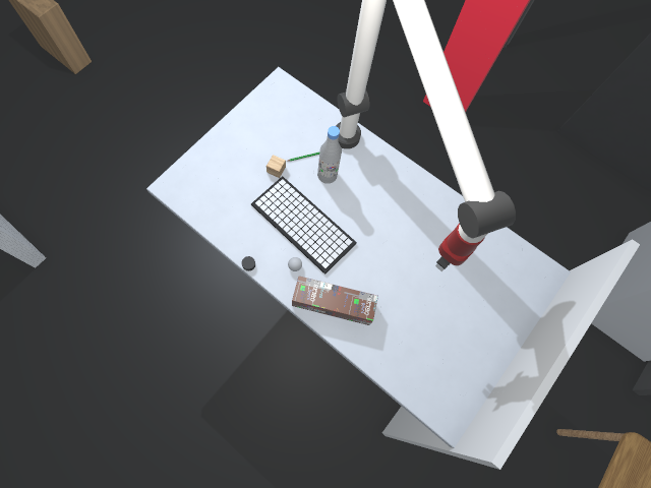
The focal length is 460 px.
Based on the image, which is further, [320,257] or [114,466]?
[114,466]

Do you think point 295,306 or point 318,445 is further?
point 318,445

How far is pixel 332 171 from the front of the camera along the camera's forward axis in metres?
1.303

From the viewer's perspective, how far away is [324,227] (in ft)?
4.281

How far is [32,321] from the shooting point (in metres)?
2.076

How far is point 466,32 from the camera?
2115mm

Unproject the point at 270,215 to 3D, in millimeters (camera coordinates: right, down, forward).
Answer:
(-161, -84, 1306)

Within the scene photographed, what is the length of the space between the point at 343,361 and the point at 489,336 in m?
0.987

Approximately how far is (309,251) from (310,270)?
0.054 m

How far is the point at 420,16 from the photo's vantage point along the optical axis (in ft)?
2.609

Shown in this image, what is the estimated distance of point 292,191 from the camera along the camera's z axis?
52.62 inches

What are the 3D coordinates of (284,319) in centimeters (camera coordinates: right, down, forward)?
(-19.9, 36.1, 216.4)

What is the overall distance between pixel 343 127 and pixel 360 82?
0.209 meters

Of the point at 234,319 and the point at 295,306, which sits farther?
the point at 234,319

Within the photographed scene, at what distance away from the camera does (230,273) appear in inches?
87.48

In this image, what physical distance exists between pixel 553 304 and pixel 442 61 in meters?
0.780

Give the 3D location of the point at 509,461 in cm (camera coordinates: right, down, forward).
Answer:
(79.4, 94.3, 202.3)

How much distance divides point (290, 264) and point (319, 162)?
303 mm

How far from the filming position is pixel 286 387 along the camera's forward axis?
205.9 cm

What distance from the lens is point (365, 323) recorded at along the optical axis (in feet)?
4.011

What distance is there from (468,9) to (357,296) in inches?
60.07
